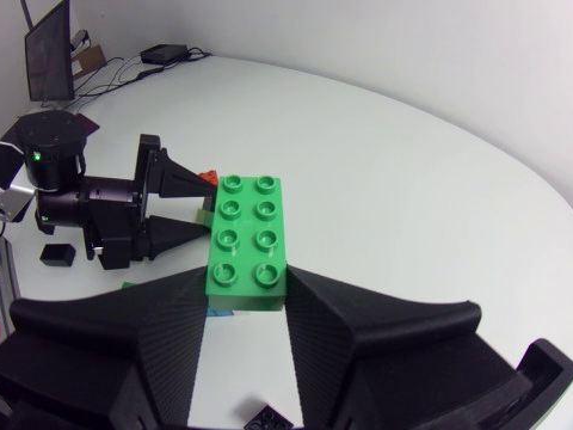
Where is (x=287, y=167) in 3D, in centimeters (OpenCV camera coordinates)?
(0.2, -7.7, 44.5)

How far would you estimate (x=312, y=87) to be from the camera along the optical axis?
0.649m

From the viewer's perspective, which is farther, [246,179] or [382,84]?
[382,84]

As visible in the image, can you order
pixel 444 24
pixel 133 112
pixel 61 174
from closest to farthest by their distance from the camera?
pixel 61 174
pixel 444 24
pixel 133 112

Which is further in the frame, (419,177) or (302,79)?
(302,79)

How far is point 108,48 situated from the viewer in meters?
1.440

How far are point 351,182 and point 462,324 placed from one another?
1.280 feet

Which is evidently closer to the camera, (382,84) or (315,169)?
(315,169)

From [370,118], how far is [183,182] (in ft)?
1.455

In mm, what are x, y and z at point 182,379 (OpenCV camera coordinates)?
(-28, 47, 63)

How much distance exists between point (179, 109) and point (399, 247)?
1.908ft

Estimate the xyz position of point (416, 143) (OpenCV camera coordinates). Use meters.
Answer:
(0.263, -0.136, 0.487)

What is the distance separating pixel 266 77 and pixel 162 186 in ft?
1.957

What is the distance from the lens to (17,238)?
344 mm

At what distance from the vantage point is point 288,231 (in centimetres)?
36.3

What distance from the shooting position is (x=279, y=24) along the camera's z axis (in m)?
0.662

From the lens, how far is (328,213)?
38.0 cm

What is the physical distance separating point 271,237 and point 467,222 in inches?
15.09

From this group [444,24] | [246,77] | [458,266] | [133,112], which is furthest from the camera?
[246,77]

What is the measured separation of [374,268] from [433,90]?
492mm

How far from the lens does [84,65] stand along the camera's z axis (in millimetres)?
1474

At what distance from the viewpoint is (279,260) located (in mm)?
106

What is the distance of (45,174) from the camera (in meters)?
0.173
